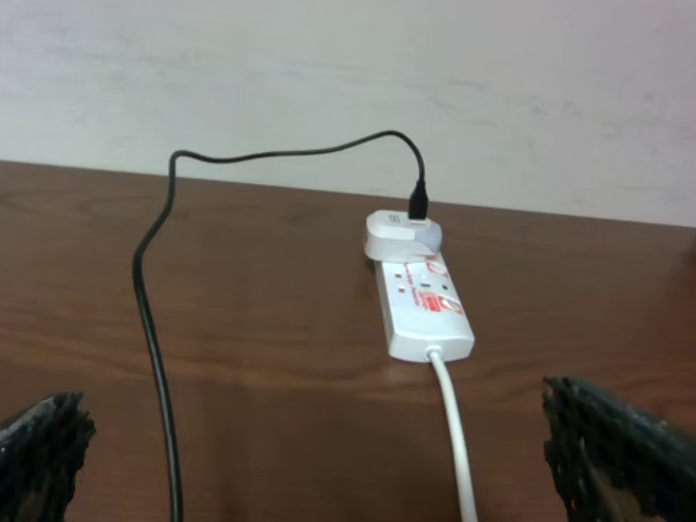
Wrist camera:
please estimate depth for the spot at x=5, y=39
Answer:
about 49.1 cm
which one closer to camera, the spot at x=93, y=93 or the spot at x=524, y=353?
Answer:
the spot at x=524, y=353
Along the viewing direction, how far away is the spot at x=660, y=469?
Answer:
about 7.2 cm
